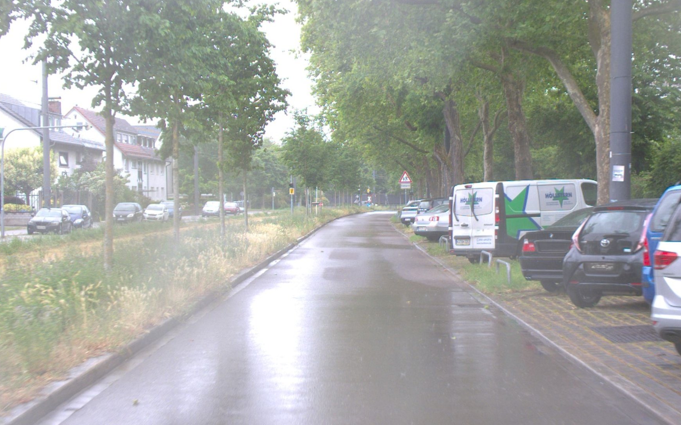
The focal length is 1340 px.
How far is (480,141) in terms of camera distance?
78.6m

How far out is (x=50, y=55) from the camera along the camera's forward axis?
17.2 metres

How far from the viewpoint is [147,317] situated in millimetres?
14338

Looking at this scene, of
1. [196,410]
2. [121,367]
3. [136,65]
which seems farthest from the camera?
[136,65]

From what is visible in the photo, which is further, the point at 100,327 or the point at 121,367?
the point at 100,327

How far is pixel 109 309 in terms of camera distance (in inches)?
566

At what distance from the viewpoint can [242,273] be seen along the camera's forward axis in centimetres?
2449

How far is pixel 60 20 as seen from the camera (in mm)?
17400

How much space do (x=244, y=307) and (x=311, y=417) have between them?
9622 mm

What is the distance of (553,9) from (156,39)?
50.4ft

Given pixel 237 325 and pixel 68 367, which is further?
pixel 237 325

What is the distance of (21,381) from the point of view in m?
10.1

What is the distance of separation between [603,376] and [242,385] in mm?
3195

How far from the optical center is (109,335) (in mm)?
12826

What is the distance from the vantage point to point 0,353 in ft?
33.5

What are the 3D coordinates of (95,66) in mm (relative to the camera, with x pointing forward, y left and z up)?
(17413, 3190, 1893)

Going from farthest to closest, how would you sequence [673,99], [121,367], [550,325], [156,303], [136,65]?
[673,99], [136,65], [550,325], [156,303], [121,367]

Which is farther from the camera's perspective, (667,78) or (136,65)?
(667,78)

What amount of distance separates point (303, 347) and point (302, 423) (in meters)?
4.47

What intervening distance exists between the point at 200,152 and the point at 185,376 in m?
12.9

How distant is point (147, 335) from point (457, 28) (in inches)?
721

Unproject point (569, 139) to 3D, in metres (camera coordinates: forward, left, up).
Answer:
(53.15, -9.11, 2.88)

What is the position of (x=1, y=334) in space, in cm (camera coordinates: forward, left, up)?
(1052, 266, -95)
